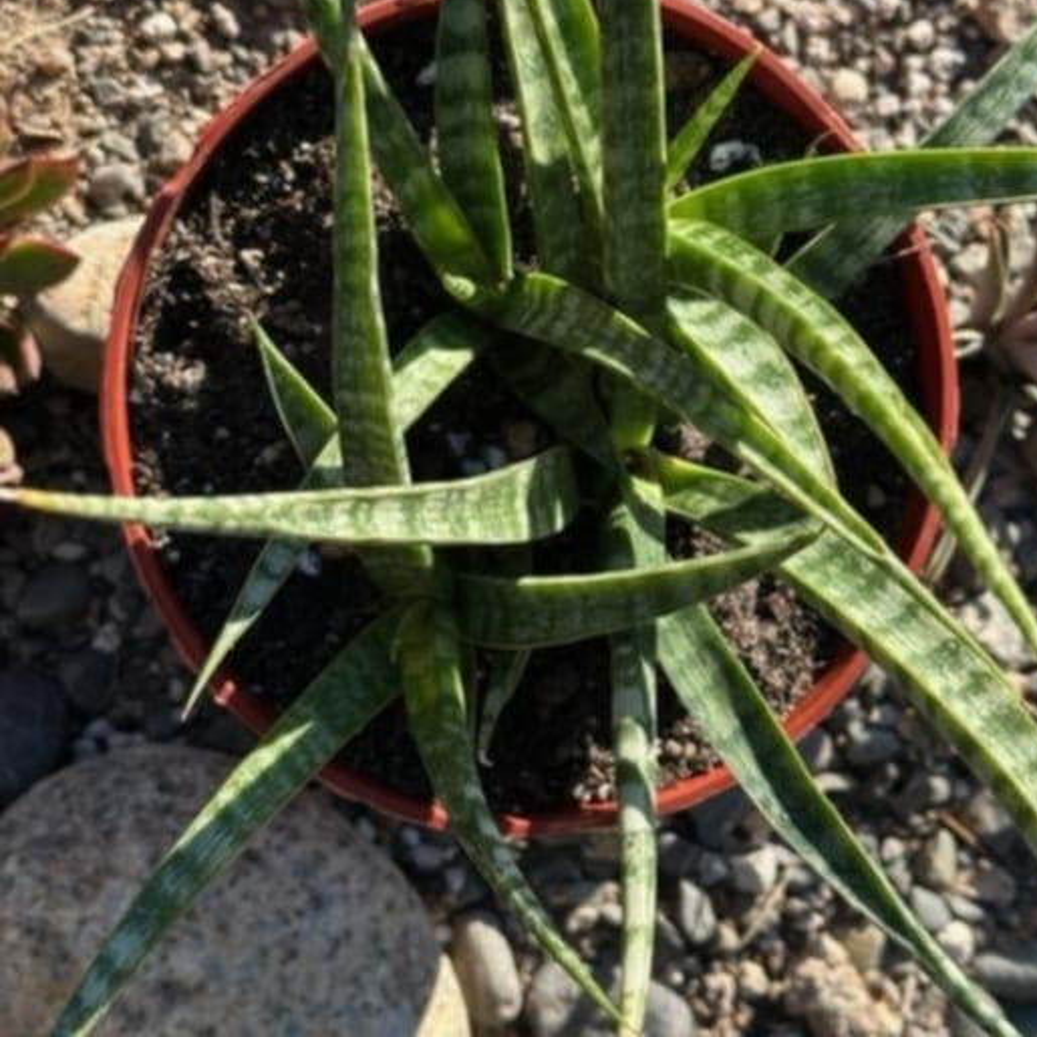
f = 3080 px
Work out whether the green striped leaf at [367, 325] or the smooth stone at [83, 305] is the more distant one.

the smooth stone

